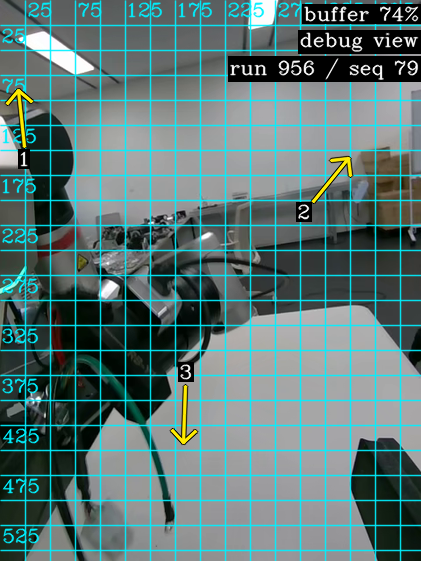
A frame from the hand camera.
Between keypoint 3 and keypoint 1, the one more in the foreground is keypoint 3.
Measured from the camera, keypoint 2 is 15 ft away.
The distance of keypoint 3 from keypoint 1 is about 17 ft.
